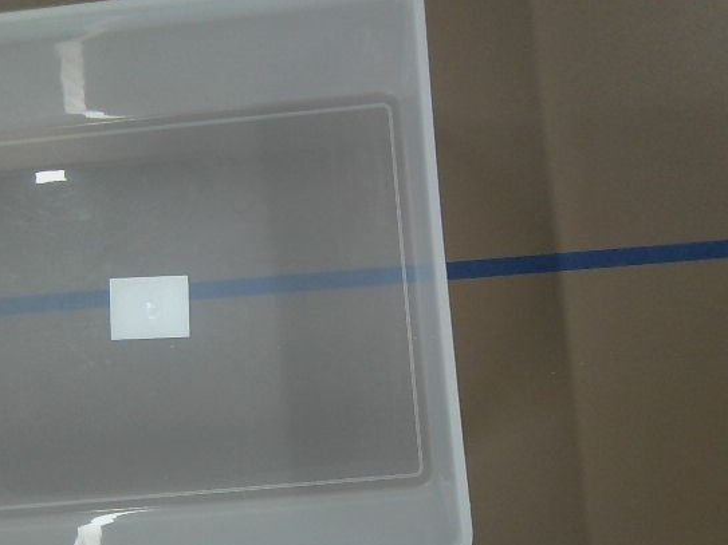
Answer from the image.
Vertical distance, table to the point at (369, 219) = 0.0 cm
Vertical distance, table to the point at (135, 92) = 2.6 cm
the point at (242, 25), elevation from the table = 8.0 cm
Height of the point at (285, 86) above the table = 1.5 cm
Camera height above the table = 34.6 cm
